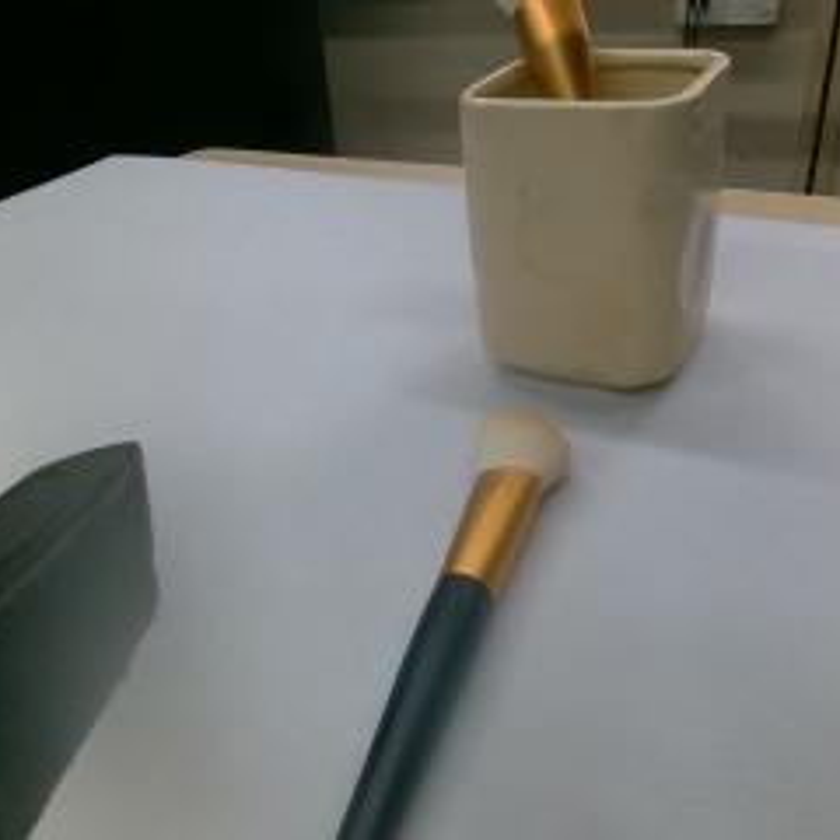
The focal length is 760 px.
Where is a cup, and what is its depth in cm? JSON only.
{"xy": [589, 169], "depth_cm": 24.4}
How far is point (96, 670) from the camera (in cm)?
7.5
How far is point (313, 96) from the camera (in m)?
1.434
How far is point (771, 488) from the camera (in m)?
0.243
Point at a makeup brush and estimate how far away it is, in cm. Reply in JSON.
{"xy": [519, 442], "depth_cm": 24.5}
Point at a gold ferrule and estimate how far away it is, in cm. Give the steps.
Position in the image: (498, 516)
Edges: (462, 514), (524, 538)
Apparent span = √((524 - 462)² + (538 - 514)²) = 66 px
Physical span ≈ 2.0 cm
Distance from the camera = focal length · physical span / apparent span = 760 · 2.0 / 66 = 23.0 cm
